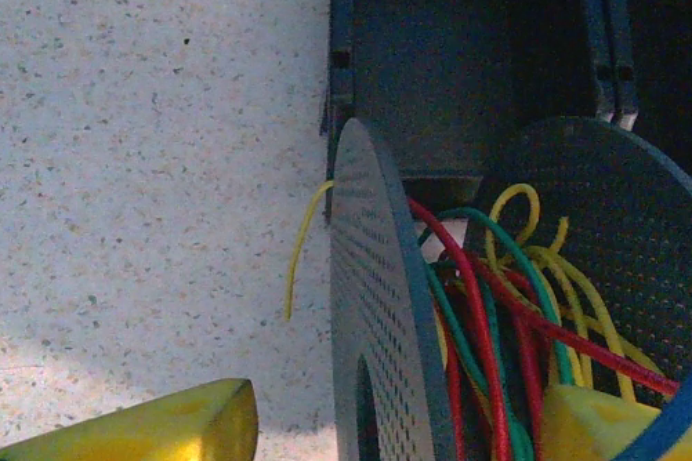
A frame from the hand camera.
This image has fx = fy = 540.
1. Along the gripper's forward direction, how far do the fingertips have left to the dark perforated spool disc at 670,267?
0.038 meters
2. The gripper needs to line up with the dark perforated spool disc at 670,267; what side-to-side move does that take?
0.063 meters to the right
